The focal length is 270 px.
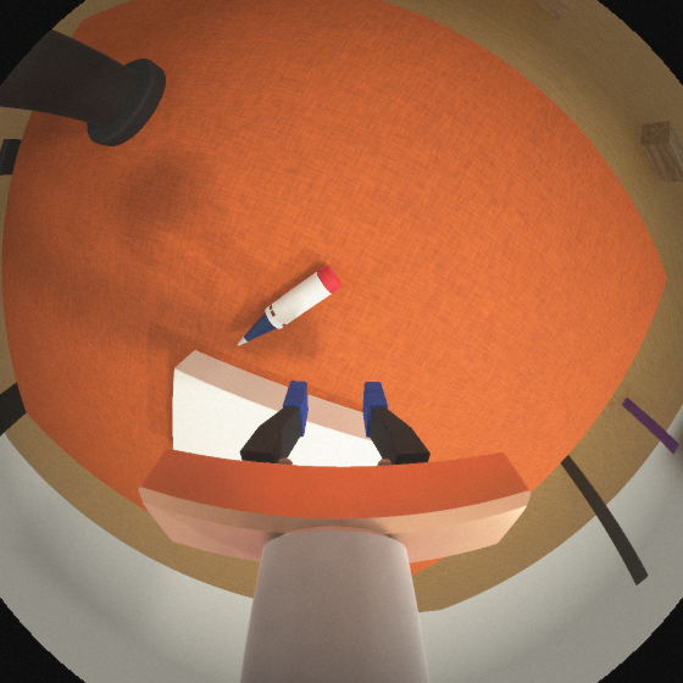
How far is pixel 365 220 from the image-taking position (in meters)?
0.168

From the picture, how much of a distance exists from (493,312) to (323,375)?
14.9cm

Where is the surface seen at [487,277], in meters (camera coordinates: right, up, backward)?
(0.113, 0.050, -0.181)

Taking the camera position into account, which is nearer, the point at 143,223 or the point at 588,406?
the point at 143,223

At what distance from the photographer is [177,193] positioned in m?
0.156

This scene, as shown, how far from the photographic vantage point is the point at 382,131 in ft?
0.468

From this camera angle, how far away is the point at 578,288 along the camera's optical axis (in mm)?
180

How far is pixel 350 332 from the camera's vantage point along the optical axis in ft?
0.653

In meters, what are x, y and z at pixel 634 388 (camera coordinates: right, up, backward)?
(2.128, -0.341, -1.045)

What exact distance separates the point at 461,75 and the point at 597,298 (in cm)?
24.6

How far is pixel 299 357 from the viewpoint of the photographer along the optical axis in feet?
0.681

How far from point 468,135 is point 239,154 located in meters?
0.169

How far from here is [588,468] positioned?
1338mm

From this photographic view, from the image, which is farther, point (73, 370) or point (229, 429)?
point (73, 370)

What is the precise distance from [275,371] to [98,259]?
0.700 ft

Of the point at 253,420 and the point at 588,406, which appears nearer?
the point at 253,420

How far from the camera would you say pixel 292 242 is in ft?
0.572
